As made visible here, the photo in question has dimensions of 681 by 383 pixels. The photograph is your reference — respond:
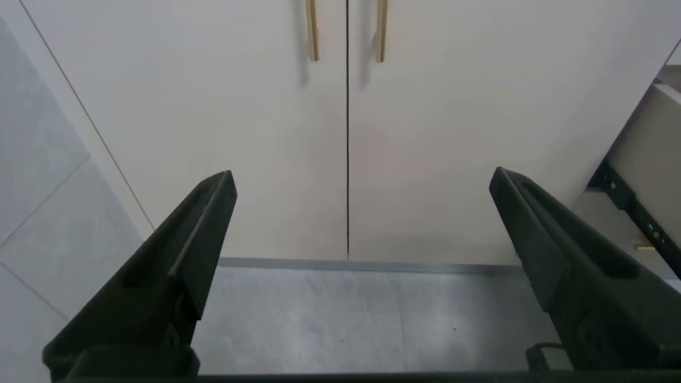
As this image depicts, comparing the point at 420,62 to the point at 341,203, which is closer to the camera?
the point at 420,62

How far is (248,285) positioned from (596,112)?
2.606ft

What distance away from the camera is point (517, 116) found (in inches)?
20.68

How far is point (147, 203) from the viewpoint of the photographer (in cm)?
67.4

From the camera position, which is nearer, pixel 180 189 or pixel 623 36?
pixel 623 36

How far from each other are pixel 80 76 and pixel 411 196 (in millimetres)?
553

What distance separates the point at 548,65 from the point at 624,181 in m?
0.25

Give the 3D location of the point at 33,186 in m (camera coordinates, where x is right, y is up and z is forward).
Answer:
(-0.435, 0.014, 0.496)

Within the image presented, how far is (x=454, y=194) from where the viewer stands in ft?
2.11

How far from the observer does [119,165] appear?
0.61 meters

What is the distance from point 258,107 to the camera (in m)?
0.53

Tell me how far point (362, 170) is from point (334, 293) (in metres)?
0.39

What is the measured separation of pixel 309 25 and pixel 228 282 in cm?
68.3

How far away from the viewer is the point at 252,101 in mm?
522

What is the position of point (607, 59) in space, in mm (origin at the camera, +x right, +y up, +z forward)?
(357, 183, 461)

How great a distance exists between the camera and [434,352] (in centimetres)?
76.0

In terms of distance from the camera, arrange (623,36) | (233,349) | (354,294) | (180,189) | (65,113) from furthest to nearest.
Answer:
1. (354,294)
2. (233,349)
3. (180,189)
4. (65,113)
5. (623,36)

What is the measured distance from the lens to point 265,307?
0.84 meters

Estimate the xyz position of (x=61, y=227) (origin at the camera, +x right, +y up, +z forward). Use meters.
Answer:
(-0.436, -0.048, 0.546)

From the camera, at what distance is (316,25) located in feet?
1.36

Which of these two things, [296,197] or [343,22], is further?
[296,197]

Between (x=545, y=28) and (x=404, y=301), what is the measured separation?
2.082 feet

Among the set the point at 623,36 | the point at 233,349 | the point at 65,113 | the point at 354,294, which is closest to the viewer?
the point at 623,36
